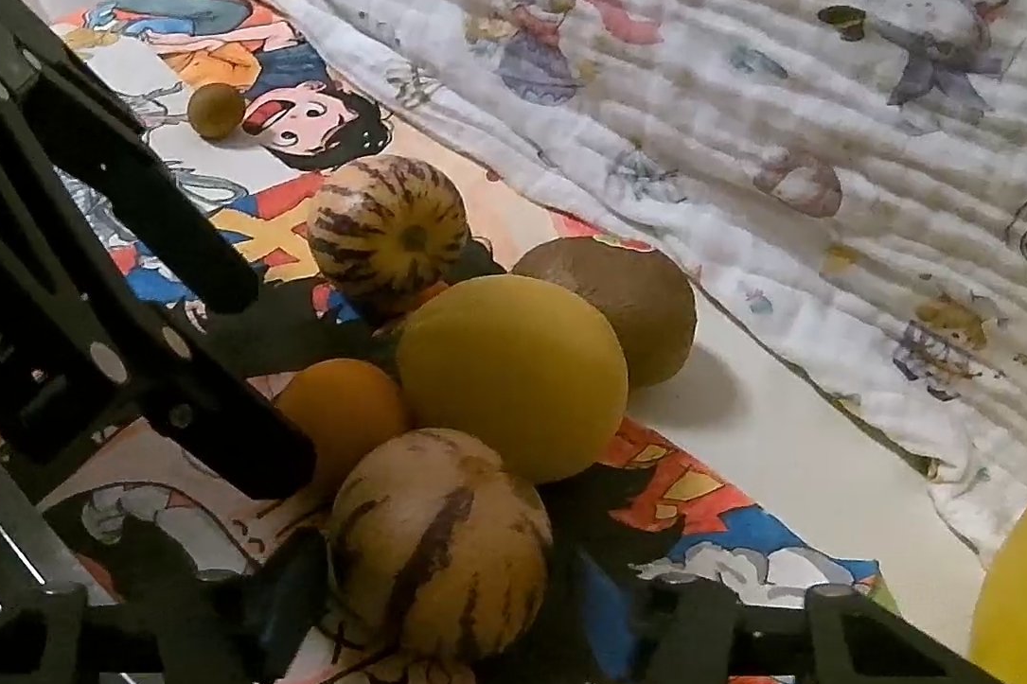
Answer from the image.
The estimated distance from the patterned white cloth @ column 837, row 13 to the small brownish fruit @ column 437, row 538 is 0.227 m.
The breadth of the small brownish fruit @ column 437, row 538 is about 0.048 m.
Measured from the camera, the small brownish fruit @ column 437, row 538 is 0.135 m away.
